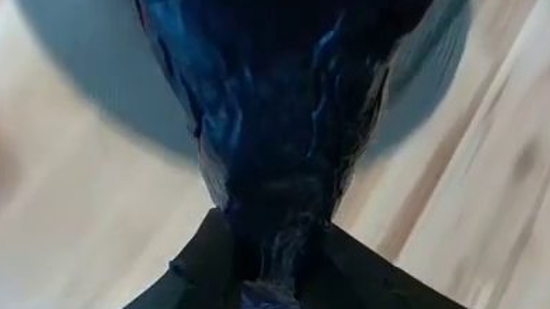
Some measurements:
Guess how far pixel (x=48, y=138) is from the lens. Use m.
~0.25 m
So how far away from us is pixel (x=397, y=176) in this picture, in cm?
~35 cm
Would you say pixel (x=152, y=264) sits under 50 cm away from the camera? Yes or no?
Yes
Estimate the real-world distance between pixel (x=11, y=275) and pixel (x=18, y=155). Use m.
~0.07 m
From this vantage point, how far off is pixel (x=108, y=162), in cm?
~26 cm
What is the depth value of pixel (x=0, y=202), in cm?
~24 cm
